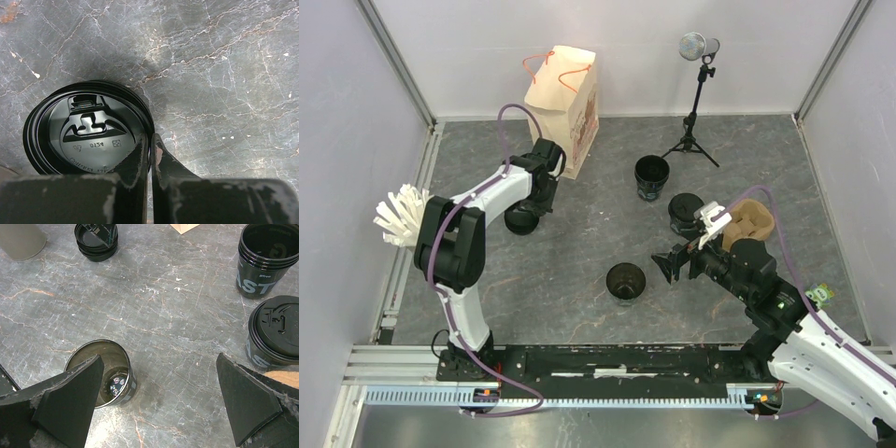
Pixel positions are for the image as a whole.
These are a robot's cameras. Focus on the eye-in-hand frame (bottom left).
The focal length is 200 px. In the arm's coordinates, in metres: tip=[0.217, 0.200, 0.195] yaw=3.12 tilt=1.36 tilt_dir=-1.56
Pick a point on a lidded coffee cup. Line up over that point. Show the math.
Lidded coffee cup: at (289, 333)
Where the gripper would land: (176, 400)
Offset right in the image ~ 0.139 m
Offset up in the image ~ 0.055 m
Image right, in the arm's axes = (cos(yaw), sin(yaw)) = (cos(3.12), sin(3.12)) = (-1.000, 0.022)
Image up, in the arm's axes = (-sin(yaw), cos(yaw)) = (-0.022, -1.000)
Move = offset right * image right + offset up * image up = 0.139 * (-1.000, 0.022) + 0.055 * (-0.022, -1.000) = (-0.140, -0.052) m
New position = tip + move = (0.217, 0.200) + (-0.140, -0.052) = (0.077, 0.148) m
Distance to move = sqrt((-0.140)**2 + (-0.052)**2) = 0.149 m
Lined up already (within 0.02 m)? 0.149 >= 0.02, so no
